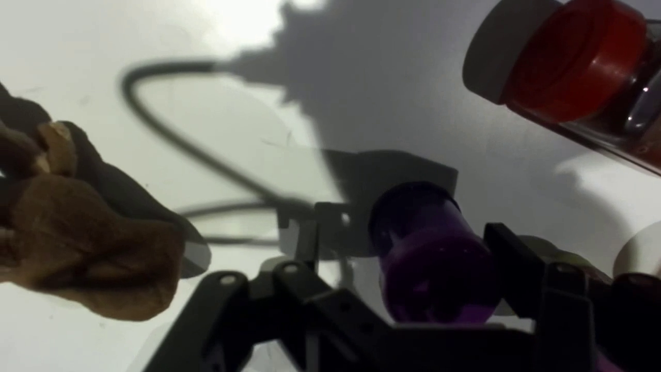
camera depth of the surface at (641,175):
19 cm
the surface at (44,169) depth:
16 cm
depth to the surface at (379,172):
18 cm
